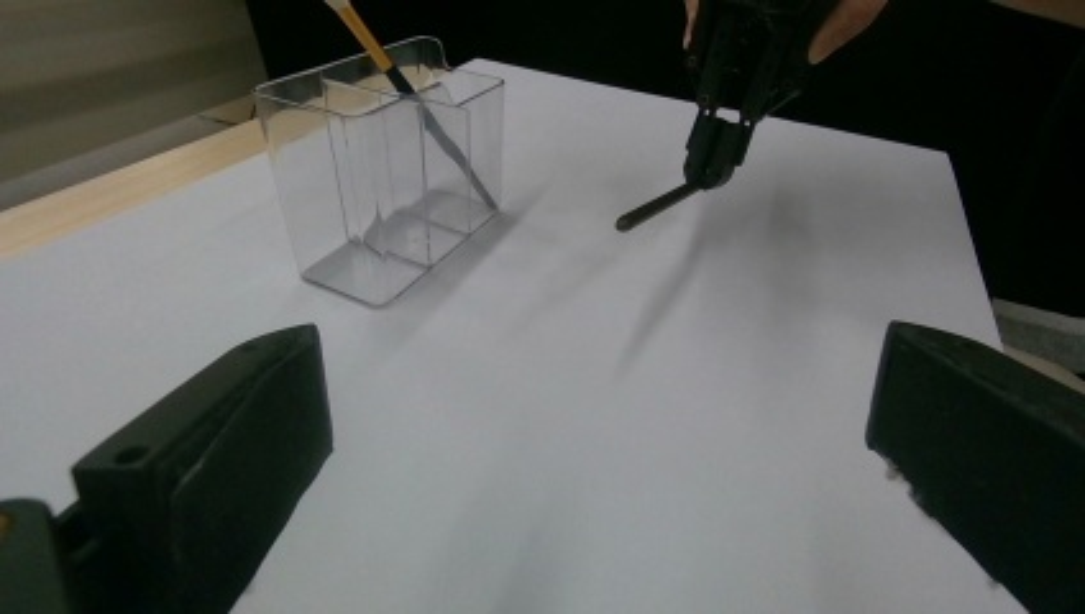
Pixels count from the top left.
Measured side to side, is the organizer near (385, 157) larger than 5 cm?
yes
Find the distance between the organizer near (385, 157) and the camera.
24.5 cm
